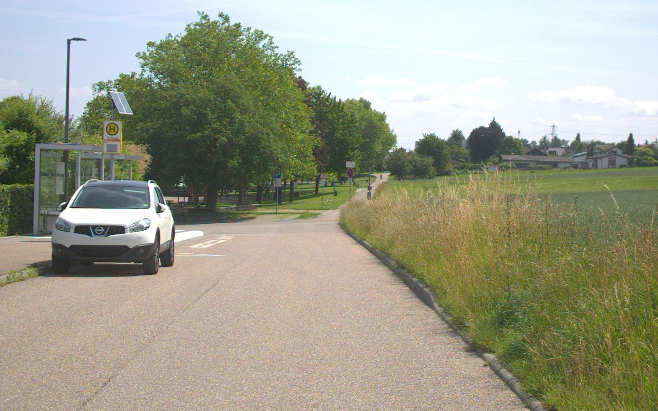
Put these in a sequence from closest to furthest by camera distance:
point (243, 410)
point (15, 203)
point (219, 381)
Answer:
point (243, 410), point (219, 381), point (15, 203)

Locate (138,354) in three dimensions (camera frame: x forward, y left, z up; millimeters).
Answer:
(11472, 1679, -1302)

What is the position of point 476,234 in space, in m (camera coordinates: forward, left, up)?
(16.26, -1.84, -0.35)

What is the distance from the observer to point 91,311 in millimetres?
15332

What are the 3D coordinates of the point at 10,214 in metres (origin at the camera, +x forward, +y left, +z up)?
(34.23, 8.37, -0.24)

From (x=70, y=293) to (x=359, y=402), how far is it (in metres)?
9.55

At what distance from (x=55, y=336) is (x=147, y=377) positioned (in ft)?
10.00

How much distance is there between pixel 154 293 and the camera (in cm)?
1798

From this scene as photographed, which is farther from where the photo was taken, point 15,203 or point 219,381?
point 15,203

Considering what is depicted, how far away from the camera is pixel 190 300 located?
16.7 m

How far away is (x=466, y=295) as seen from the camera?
13.6 metres

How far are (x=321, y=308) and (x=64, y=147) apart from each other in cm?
2145

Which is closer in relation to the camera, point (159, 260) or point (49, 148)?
point (159, 260)

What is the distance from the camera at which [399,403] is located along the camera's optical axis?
898 centimetres

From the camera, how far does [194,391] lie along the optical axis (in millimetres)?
9537

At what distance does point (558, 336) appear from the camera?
9.71 metres

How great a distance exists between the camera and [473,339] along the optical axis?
12.0 meters

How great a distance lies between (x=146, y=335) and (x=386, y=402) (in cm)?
452

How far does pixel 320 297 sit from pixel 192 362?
21.7 ft

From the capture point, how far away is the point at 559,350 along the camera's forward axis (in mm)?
9448

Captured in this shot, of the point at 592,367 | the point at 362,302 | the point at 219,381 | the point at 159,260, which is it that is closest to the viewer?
the point at 592,367

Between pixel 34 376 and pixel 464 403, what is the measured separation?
344cm

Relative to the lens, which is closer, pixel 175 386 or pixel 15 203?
pixel 175 386
